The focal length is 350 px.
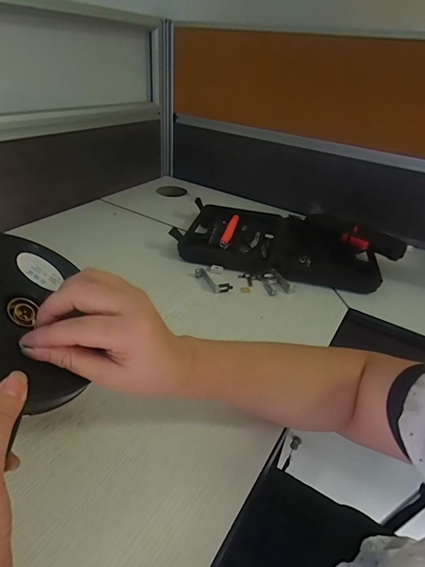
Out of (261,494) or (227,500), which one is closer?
(227,500)

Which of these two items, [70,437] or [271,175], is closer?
[70,437]

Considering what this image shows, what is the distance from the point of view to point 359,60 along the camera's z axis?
0.646 metres

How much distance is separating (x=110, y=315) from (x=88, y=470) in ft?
0.531

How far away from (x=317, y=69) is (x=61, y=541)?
2.804 feet

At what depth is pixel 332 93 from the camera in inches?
32.00

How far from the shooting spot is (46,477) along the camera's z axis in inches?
11.74

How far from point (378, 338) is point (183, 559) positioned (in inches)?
15.50

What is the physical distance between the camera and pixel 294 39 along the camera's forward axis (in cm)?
65.8

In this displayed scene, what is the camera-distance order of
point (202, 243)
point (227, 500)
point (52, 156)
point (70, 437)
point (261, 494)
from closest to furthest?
1. point (227, 500)
2. point (70, 437)
3. point (261, 494)
4. point (202, 243)
5. point (52, 156)

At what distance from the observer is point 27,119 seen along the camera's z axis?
63.9 cm

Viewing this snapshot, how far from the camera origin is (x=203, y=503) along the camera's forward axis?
0.946 feet

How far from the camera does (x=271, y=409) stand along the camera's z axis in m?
0.319

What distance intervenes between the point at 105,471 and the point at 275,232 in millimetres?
491

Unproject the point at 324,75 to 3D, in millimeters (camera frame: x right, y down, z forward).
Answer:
(237, -441, 742)

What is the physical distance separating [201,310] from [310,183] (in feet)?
1.409

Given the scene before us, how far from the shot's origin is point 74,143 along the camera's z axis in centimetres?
72.6

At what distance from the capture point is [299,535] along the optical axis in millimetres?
449

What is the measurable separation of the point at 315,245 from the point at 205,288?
0.225 metres

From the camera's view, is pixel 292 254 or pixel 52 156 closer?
pixel 292 254

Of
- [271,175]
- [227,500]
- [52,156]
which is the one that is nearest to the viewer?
[227,500]

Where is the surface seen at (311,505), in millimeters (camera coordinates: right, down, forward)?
(143, 318, 501)

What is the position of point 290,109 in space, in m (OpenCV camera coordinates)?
(0.212, -0.471, 0.945)
